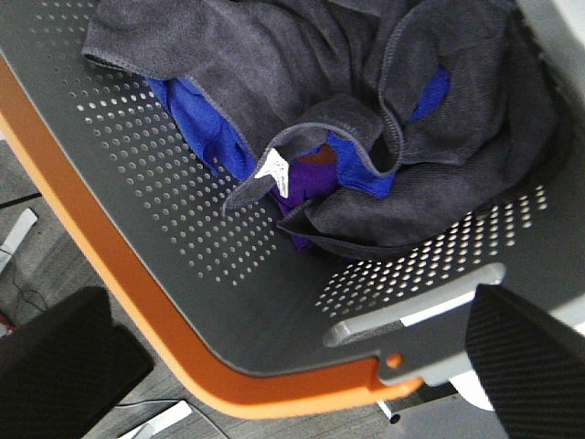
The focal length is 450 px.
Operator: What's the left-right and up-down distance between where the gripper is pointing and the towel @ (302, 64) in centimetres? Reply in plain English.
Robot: Shift 1.1 centimetres right and 4.9 centimetres up.
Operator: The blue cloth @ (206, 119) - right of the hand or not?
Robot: No.
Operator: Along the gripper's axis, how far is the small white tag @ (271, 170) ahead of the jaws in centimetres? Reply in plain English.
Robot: 17.3 centimetres along the approach axis.
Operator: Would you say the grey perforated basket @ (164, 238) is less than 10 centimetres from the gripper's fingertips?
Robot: No.
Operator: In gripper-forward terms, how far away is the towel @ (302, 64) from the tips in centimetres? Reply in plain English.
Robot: 22.7 centimetres forward.
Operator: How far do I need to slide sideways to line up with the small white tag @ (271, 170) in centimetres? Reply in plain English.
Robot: Close to 1.0 centimetres left.
